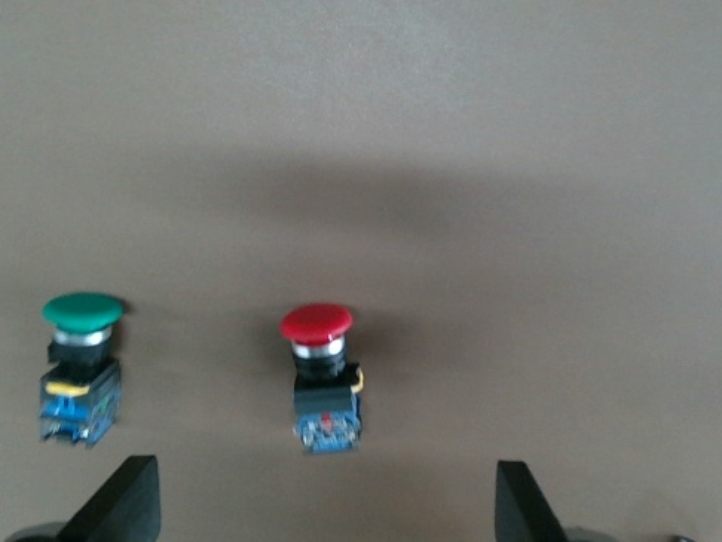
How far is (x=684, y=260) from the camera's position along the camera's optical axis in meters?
0.314

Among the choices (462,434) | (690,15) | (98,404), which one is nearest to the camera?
(690,15)

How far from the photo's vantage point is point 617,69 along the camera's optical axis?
0.288 meters

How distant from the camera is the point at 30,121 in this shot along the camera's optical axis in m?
0.299

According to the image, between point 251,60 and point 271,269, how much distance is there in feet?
0.361

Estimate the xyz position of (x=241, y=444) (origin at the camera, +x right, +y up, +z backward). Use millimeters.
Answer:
(-72, -105, -350)

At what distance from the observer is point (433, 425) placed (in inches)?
13.56

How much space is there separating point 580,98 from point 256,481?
0.289 m

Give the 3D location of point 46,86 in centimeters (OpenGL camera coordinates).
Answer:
(-16.1, 9.5, -29.5)

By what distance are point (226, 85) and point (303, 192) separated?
67mm

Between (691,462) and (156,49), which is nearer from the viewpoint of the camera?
(156,49)

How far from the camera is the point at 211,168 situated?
305mm

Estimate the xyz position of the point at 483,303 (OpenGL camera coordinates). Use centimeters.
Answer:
(6.9, -1.8, -32.3)

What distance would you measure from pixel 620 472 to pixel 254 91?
0.310m

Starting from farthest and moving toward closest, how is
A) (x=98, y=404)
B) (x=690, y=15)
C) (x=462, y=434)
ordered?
(x=462, y=434), (x=98, y=404), (x=690, y=15)

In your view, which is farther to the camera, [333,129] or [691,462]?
[691,462]

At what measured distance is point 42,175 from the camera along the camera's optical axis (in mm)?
307

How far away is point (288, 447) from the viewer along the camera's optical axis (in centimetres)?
35.0

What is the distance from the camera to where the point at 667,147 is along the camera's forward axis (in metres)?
0.298

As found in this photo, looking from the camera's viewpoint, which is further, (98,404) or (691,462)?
(691,462)

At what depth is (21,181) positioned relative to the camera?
0.308 meters

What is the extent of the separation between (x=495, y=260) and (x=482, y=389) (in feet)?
0.258

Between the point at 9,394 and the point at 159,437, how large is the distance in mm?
91
